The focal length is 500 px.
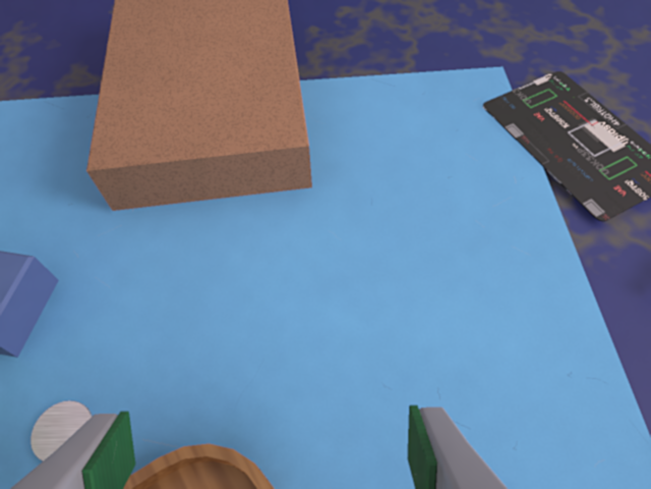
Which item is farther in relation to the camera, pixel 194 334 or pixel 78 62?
pixel 78 62

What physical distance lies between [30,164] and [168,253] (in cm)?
9.3

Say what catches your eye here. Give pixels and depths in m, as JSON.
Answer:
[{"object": "card", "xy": [578, 143], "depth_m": 0.244}, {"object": "coin", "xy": [57, 427], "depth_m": 0.177}, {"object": "box", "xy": [198, 104], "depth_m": 0.224}]

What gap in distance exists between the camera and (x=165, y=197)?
0.23 m

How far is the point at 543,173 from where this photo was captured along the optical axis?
0.774 ft

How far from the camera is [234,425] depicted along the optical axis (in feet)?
0.58

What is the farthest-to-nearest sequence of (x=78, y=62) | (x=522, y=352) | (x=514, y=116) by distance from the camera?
(x=78, y=62) → (x=514, y=116) → (x=522, y=352)

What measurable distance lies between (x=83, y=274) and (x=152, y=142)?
0.208ft

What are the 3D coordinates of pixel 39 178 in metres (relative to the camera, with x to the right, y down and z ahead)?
(-0.138, -0.032, 0.242)

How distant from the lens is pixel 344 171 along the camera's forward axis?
24.0 cm

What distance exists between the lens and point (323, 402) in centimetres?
18.2

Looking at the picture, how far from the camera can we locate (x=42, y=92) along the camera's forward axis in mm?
279

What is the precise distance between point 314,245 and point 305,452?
0.09 metres

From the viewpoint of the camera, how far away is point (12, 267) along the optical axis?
189 millimetres

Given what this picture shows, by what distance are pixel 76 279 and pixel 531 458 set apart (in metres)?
0.19

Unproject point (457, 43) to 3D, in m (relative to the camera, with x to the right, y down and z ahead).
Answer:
(0.077, -0.118, 0.293)

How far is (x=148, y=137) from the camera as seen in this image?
214mm

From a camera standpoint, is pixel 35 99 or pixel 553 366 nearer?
pixel 553 366
